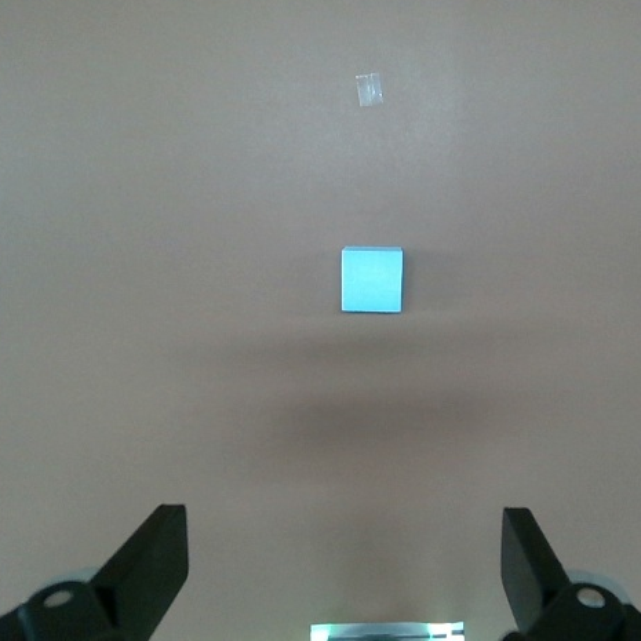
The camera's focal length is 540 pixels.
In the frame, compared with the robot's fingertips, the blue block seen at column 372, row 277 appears higher.
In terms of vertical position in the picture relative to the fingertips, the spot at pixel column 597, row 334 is further up.
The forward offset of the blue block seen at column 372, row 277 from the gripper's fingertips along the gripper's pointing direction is 37.5 cm.
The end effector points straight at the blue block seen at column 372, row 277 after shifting 0.2 cm right and 6.8 cm up.
